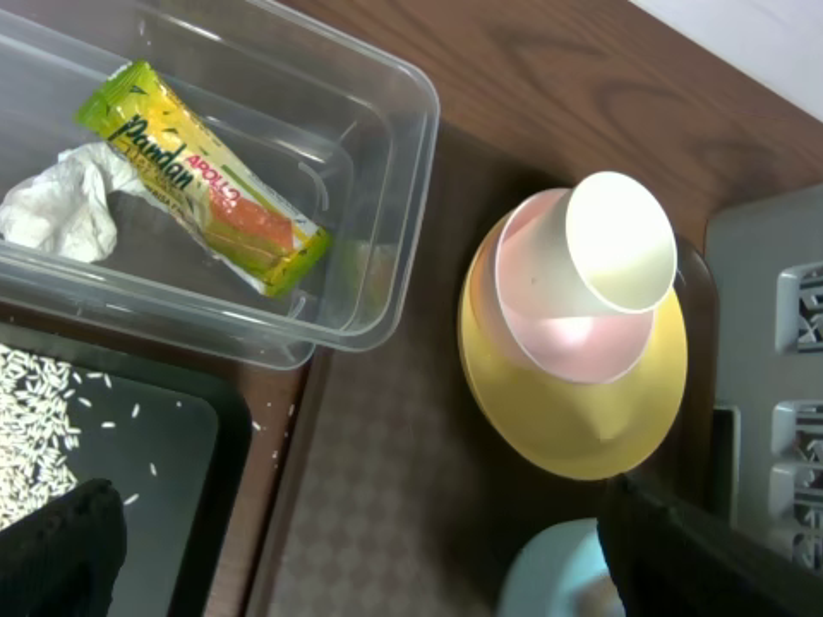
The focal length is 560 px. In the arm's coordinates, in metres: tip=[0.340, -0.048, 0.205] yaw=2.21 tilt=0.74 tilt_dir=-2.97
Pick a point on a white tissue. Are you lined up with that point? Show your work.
White tissue: at (62, 204)
Spot straight below the gripper: (198, 445)
Offset right in the picture ≈ -0.071 m
Offset up in the picture ≈ 0.109 m
Picture right, in the arm's axes = (cos(yaw), sin(yaw)) = (cos(2.21), sin(2.21)) = (-0.597, 0.803)
Picture up, in the arm's axes = (-sin(yaw), cos(yaw)) = (-0.803, -0.597)
Move = offset right · picture right + offset up · picture up = -0.071 · (-0.597, 0.803) + 0.109 · (-0.803, -0.597) = (-0.045, -0.122) m
New position = tip + move = (0.340, -0.048) + (-0.045, -0.122) = (0.295, -0.170) m
Distance to move = √((-0.045)² + (-0.122)²) = 0.130 m
Lined up (within 0.02 m)? 0.130 ≥ 0.02, so no
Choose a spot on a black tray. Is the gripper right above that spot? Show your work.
Black tray: at (175, 448)
Spot straight below the gripper: (198, 445)
Offset right in the picture ≈ -0.011 m
Offset up in the picture ≈ 0.000 m
Picture right, in the arm's axes = (cos(yaw), sin(yaw)) = (cos(2.21), sin(2.21)) = (-0.597, 0.803)
Picture up, in the arm's axes = (-sin(yaw), cos(yaw)) = (-0.803, -0.597)
Move = offset right · picture right + offset up · picture up = -0.011 · (-0.597, 0.803) + 0.000 · (-0.803, -0.597) = (0.007, -0.009) m
New position = tip + move = (0.340, -0.048) + (0.007, -0.009) = (0.347, -0.057) m
Distance to move = √(0.007² + (-0.009)²) = 0.011 m
Lined up (within 0.02 m)? 0.011 < 0.02, so yes
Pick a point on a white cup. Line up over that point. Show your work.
White cup: at (619, 240)
Spot straight below the gripper: (198, 445)
Offset right in the picture ≈ 0.207 m
Offset up in the picture ≈ 0.113 m
Picture right, in the arm's axes = (cos(yaw), sin(yaw)) = (cos(2.21), sin(2.21)) = (-0.597, 0.803)
Picture up, in the arm's axes = (-sin(yaw), cos(yaw)) = (-0.803, -0.597)
Move = offset right · picture right + offset up · picture up = 0.207 · (-0.597, 0.803) + 0.113 · (-0.803, -0.597) = (-0.214, 0.099) m
New position = tip + move = (0.340, -0.048) + (-0.214, 0.099) = (0.126, 0.051) m
Distance to move = √((-0.214)² + 0.099²) = 0.236 m
Lined up to begin with (within 0.02 m)? 0.236 ≥ 0.02, so no
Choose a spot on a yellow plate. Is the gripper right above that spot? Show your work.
Yellow plate: at (578, 427)
Spot straight below the gripper: (198, 445)
Offset right in the picture ≈ 0.242 m
Offset up in the picture ≈ 0.010 m
Picture right, in the arm's axes = (cos(yaw), sin(yaw)) = (cos(2.21), sin(2.21)) = (-0.597, 0.803)
Picture up, in the arm's axes = (-sin(yaw), cos(yaw)) = (-0.803, -0.597)
Move = offset right · picture right + offset up · picture up = 0.242 · (-0.597, 0.803) + 0.010 · (-0.803, -0.597) = (-0.153, 0.188) m
New position = tip + move = (0.340, -0.048) + (-0.153, 0.188) = (0.187, 0.140) m
Distance to move = √((-0.153)² + 0.188²) = 0.242 m
Lined up (within 0.02 m)? 0.242 ≥ 0.02, so no
